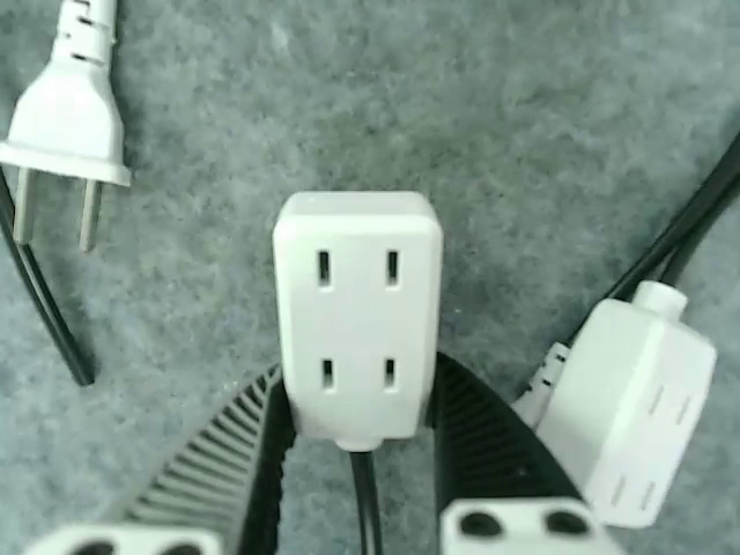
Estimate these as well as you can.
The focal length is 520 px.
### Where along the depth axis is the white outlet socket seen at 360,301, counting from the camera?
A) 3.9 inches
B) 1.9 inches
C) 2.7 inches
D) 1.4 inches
A

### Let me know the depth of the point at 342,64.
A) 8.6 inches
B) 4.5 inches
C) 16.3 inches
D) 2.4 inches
B

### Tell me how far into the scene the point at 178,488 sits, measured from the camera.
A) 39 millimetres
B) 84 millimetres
B

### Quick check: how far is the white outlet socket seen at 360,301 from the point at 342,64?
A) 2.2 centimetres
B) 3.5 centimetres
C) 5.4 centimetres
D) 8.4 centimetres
C

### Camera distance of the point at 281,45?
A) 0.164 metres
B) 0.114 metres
B

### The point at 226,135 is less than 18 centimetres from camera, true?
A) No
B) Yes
B

